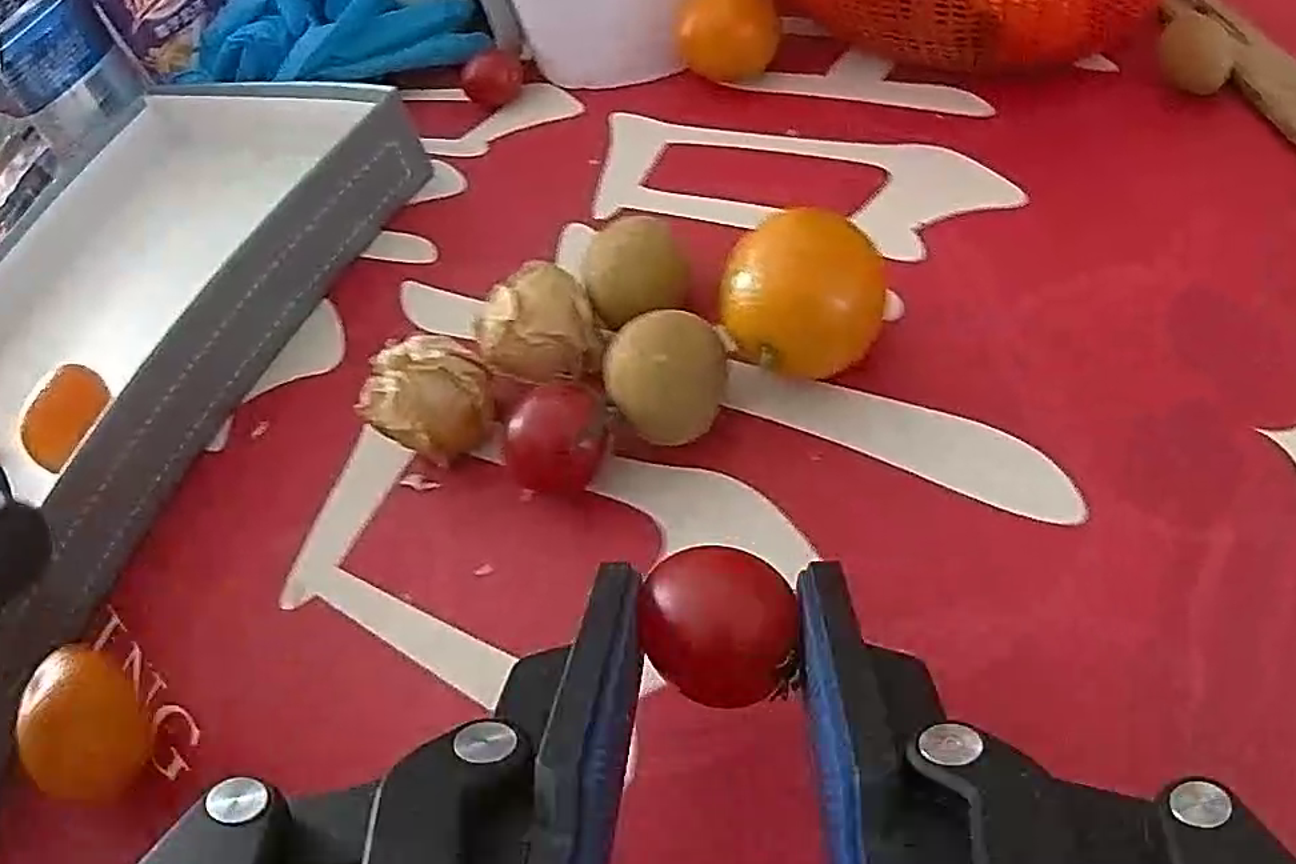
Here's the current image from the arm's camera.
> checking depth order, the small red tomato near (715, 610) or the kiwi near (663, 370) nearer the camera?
small red tomato
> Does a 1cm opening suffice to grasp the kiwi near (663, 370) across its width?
No.
